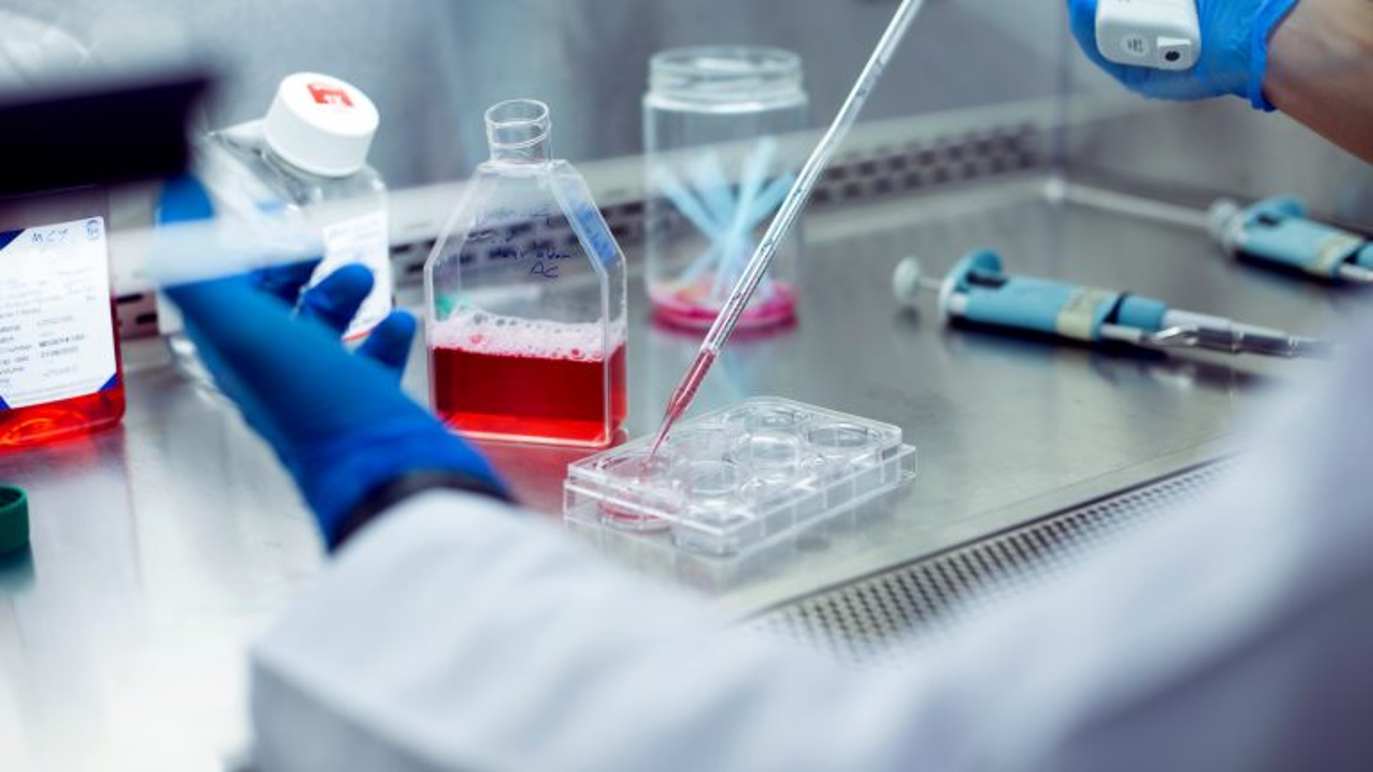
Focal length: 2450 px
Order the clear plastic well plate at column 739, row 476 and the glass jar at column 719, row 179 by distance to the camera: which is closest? The clear plastic well plate is nearer the lens.
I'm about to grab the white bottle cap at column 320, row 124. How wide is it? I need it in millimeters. Around 43 mm, I'd say.
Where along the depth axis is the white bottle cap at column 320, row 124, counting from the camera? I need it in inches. Roughly 39.0 in.
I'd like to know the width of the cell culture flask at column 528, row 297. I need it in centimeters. Probably around 7.9 cm.
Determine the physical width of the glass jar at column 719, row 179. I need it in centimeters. My estimate is 7.0 cm.
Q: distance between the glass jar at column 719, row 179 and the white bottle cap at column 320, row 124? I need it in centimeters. Roughly 27.7 cm in a straight line.
